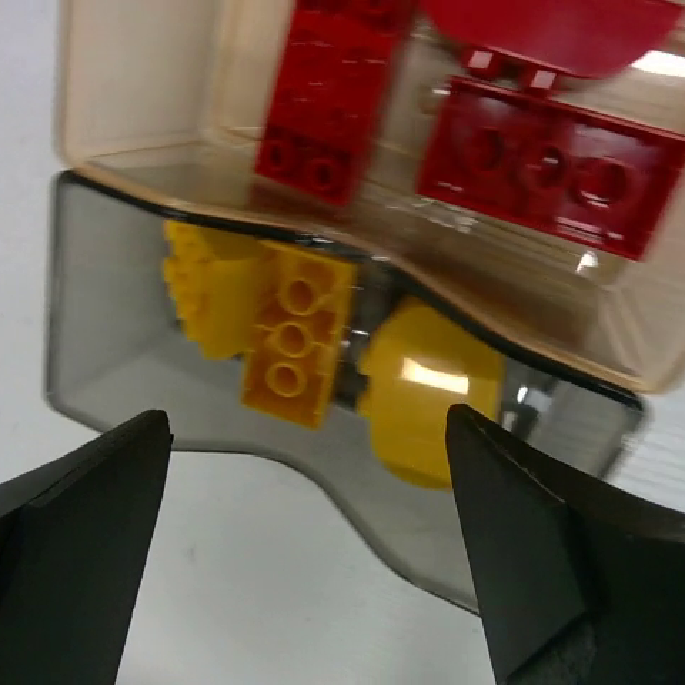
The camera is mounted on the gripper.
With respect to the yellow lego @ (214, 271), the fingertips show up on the right side of the frame.
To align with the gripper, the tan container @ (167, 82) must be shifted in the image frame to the right.
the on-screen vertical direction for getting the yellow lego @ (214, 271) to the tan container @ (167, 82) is up
